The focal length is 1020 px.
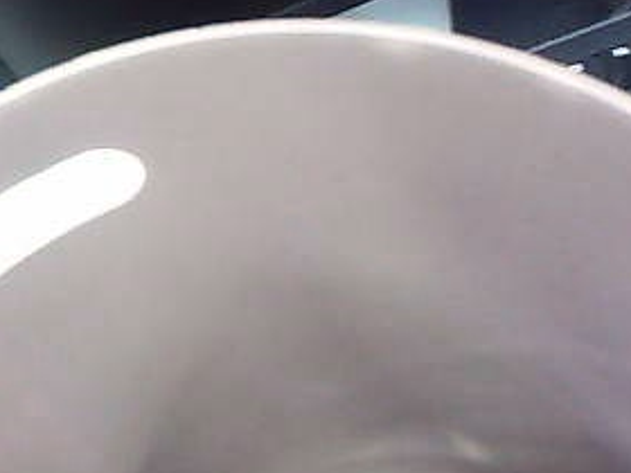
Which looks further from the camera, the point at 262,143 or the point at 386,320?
the point at 386,320

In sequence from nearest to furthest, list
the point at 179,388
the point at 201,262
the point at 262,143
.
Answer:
the point at 262,143
the point at 201,262
the point at 179,388

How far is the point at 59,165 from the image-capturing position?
0.218m

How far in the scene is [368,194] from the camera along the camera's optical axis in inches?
8.46

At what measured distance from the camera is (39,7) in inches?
11.94

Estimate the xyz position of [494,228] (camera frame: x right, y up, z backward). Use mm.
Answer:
(36, 2, -209)

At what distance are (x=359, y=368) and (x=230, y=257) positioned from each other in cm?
6.0

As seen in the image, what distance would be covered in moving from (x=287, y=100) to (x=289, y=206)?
3.4 centimetres

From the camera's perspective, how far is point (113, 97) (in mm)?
196

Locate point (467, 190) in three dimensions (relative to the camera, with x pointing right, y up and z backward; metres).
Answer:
(0.030, 0.009, -0.203)

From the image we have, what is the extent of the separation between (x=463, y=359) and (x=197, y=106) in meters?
0.102

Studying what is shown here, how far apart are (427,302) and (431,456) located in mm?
91

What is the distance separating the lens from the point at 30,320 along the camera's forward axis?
9.15 inches

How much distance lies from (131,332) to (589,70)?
0.261 metres

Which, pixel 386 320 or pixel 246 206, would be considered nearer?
pixel 246 206

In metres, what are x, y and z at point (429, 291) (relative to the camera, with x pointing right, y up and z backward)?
(0.026, -0.013, -0.239)

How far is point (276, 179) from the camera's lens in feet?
0.706

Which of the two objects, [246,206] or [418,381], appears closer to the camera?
[246,206]

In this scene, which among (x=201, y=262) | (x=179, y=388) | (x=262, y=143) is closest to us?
(x=262, y=143)

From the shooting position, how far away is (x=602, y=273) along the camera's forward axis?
0.647 feet

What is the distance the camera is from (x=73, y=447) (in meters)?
0.261

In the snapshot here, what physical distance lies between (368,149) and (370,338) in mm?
77

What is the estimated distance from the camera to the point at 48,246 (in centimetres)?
22.3
